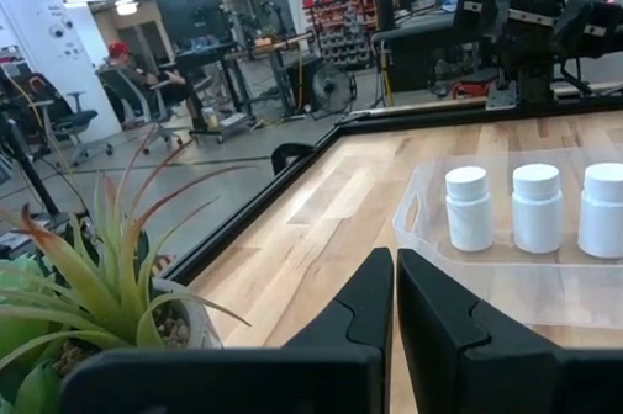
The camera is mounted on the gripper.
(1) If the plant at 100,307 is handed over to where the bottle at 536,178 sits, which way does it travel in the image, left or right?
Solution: right
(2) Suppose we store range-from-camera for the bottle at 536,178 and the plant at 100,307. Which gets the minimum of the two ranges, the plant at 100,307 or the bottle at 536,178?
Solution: the plant
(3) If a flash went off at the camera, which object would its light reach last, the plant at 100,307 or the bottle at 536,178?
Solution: the bottle
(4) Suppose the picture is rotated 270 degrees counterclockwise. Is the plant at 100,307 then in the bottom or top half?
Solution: top
